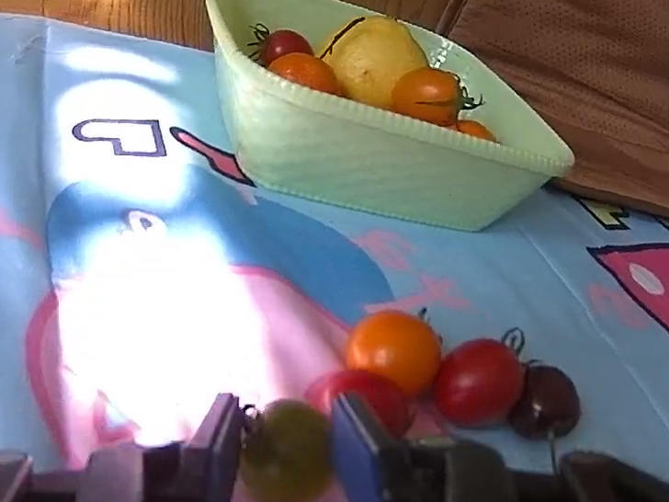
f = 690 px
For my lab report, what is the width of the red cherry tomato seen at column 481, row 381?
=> Probably around 3.0 centimeters.
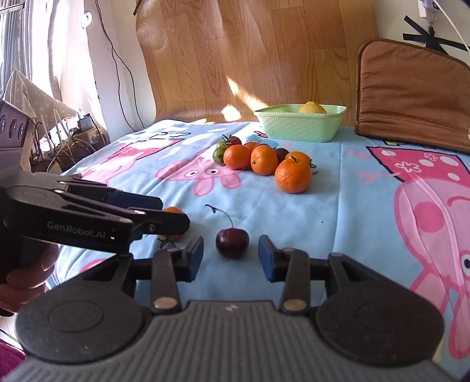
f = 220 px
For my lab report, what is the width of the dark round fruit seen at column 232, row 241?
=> Probably around 2.5 centimeters.
